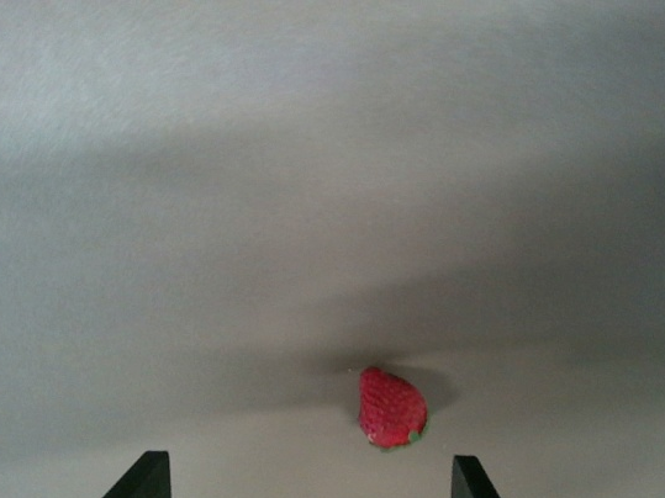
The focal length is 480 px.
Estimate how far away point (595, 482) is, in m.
0.250
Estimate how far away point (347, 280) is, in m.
0.201
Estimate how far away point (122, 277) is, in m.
0.199
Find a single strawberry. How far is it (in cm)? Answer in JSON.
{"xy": [389, 406], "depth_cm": 20.7}
